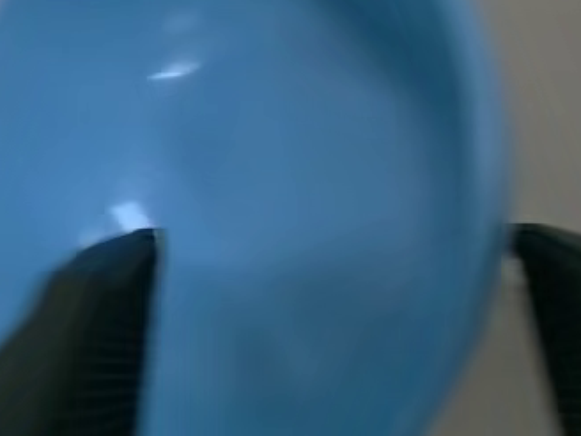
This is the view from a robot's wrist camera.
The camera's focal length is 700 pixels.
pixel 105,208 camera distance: 17.4 centimetres
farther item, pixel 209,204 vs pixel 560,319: pixel 209,204
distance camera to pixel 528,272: 9.7 centimetres
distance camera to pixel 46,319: 7.3 centimetres
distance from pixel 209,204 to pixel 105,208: 2.9 centimetres
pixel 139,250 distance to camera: 9.2 centimetres
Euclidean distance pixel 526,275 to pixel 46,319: 6.3 centimetres
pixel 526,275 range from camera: 9.7 centimetres
